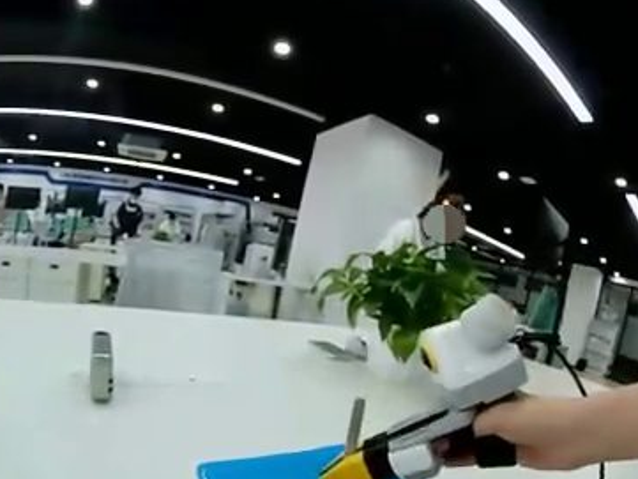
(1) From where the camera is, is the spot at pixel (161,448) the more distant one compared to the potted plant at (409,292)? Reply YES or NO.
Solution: NO
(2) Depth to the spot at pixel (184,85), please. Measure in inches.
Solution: ~146.1 inches
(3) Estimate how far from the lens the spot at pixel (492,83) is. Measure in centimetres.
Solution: ~254.5 centimetres
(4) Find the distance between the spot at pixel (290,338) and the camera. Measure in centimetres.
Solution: ~102.4 centimetres
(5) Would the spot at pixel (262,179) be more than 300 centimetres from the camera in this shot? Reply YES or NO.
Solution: YES
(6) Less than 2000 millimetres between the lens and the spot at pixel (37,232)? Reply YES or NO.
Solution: NO
